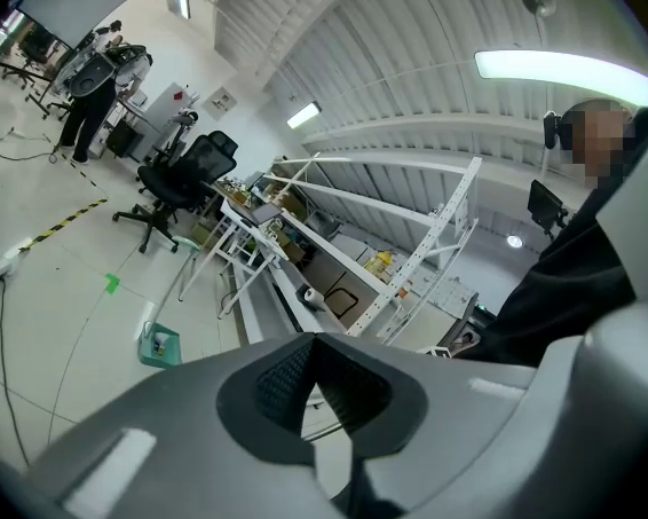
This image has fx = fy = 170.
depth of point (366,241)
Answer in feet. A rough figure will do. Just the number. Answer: 11
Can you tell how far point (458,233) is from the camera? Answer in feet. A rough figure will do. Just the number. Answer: 4
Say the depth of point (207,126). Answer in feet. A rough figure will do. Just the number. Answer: 8
